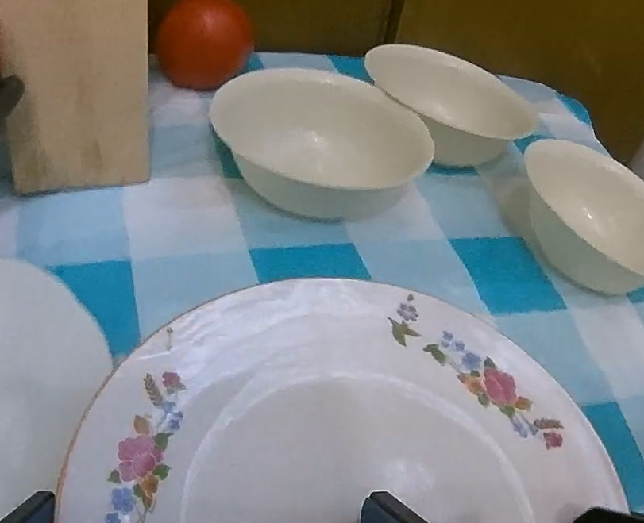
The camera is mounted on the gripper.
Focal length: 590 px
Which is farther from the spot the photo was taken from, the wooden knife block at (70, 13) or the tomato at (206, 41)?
The tomato is more distant.
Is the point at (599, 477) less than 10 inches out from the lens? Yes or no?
yes
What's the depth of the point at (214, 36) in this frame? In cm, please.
About 36.1 centimetres from the camera.
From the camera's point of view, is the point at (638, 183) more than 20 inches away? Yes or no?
no
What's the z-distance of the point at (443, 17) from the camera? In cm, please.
Roughly 46.6 centimetres.
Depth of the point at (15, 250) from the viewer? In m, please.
0.259 metres from the camera.
